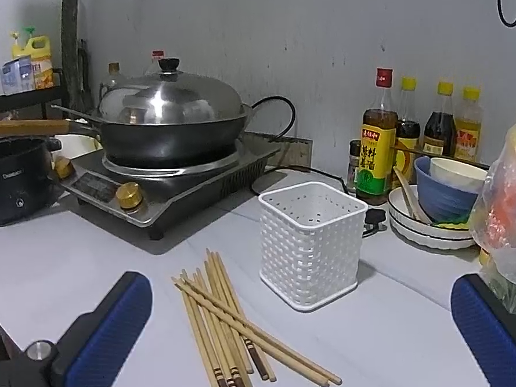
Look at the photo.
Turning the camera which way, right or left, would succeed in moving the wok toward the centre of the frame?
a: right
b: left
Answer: b
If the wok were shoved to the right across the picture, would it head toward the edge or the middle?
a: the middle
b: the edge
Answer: a
